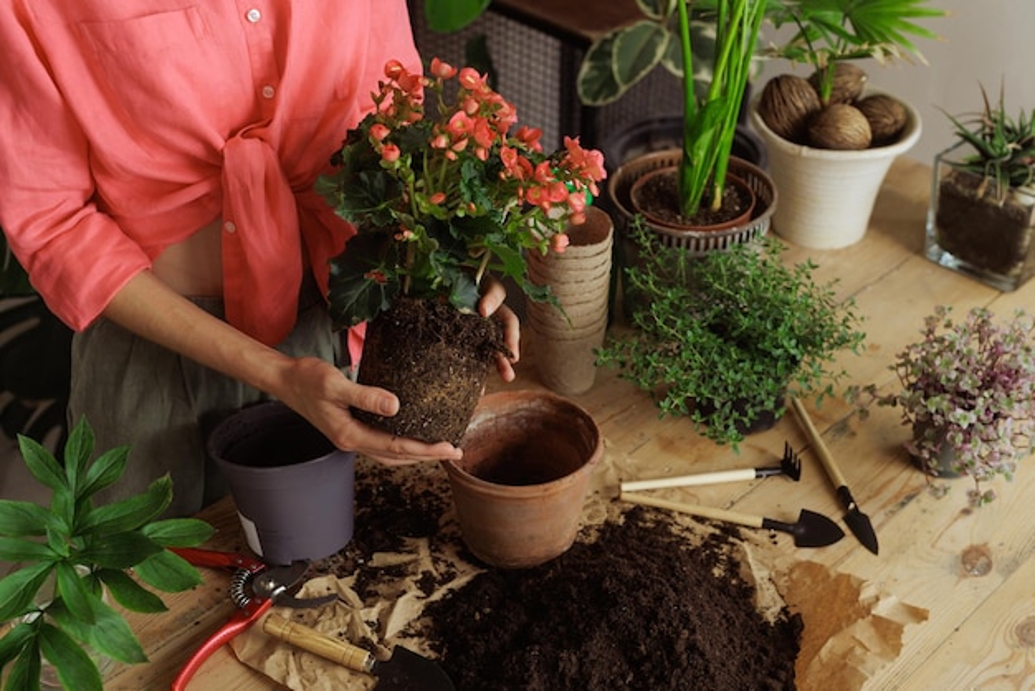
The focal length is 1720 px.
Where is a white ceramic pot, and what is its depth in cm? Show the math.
Position in the image: (827, 184)
Edges: (772, 215), (918, 138)
Span in pixels = √((918 − 772)² + (215 − 138)²) = 165 px
Actual span ≈ 17.8 cm
Depth = focal length × actual span ÷ span in pixels = 1720 × 17.8 ÷ 165 = 185.6 cm
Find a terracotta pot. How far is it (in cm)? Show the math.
Position in the image: (523, 476)
Edges: (498, 566), (546, 392)
Span in pixels = √((546 − 498)² + (566 − 392)²) = 180 px
Actual span ≈ 15.6 cm
Depth = focal length × actual span ÷ span in pixels = 1720 × 15.6 ÷ 180 = 149.1 cm
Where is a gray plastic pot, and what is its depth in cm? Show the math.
Position in the image: (286, 483)
Edges: (242, 410), (329, 554)
Span in pixels = √((329 − 242)² + (554 − 410)²) = 168 px
Actual span ≈ 14.3 cm
Depth = focal length × actual span ÷ span in pixels = 1720 × 14.3 ÷ 168 = 146.4 cm
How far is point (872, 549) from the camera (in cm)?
150.6
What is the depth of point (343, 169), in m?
1.401
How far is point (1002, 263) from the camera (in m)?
1.801
